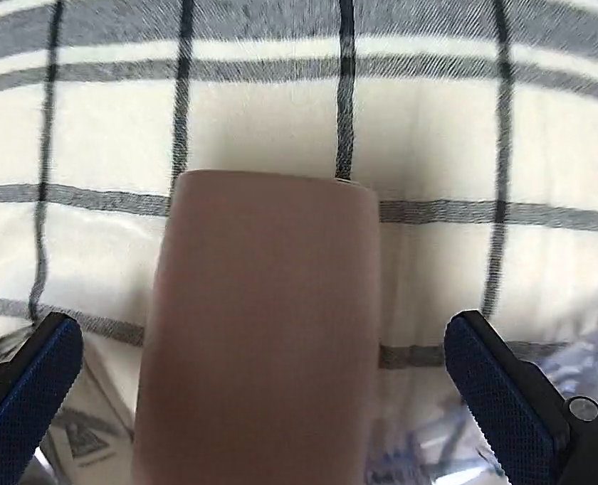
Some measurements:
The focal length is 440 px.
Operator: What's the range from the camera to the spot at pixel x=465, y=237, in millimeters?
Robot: That's 150 mm.
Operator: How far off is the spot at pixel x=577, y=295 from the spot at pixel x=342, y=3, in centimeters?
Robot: About 14.6 cm.
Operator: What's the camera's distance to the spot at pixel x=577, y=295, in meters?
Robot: I'd say 0.150 m.
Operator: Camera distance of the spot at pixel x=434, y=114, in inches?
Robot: 5.7 in or so.
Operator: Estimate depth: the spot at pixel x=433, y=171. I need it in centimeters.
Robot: Somewhere near 14.9 cm.
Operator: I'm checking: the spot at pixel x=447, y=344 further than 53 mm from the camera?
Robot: Yes.
